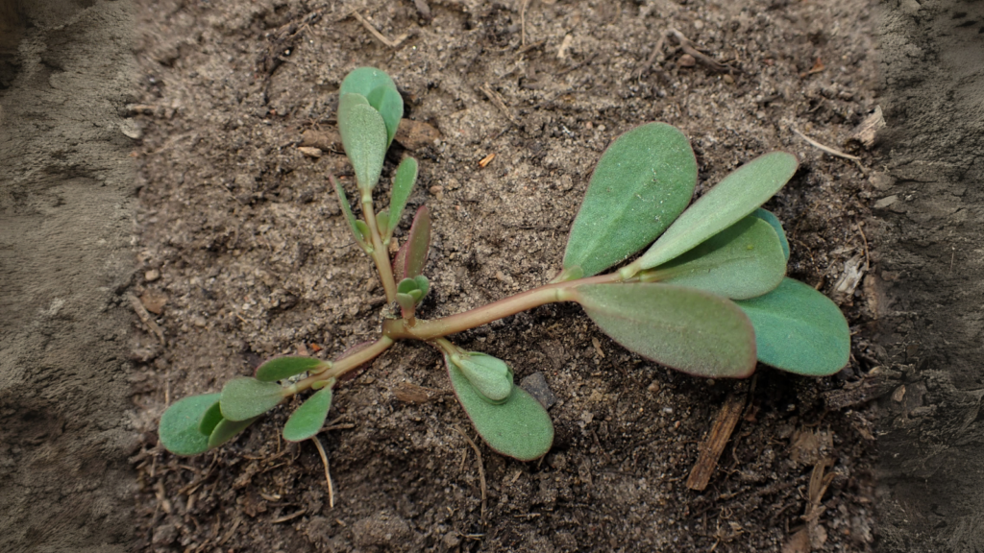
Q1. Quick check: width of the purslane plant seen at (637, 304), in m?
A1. 0.056 metres.

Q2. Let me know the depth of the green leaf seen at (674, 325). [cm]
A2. 8.1 centimetres.

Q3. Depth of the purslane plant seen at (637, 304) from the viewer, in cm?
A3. 8.3 centimetres.

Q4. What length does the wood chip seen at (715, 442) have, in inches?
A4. 0.6 inches.

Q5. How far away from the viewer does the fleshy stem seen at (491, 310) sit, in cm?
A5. 9.4 centimetres.

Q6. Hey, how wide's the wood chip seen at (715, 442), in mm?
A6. 3 millimetres.

